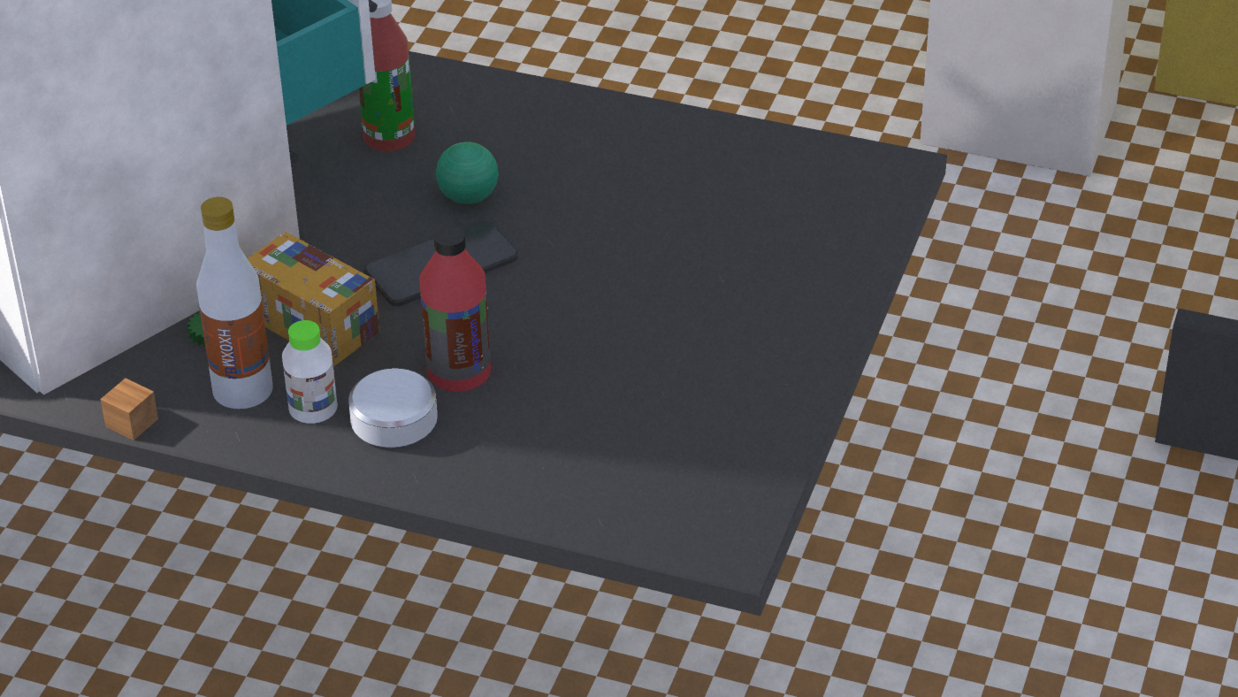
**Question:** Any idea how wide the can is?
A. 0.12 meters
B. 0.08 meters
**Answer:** B. 0.08 meters

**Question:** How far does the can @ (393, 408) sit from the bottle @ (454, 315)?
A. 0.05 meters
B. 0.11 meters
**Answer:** B. 0.11 meters

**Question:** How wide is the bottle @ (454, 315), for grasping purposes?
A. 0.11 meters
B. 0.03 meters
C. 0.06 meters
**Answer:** C. 0.06 meters

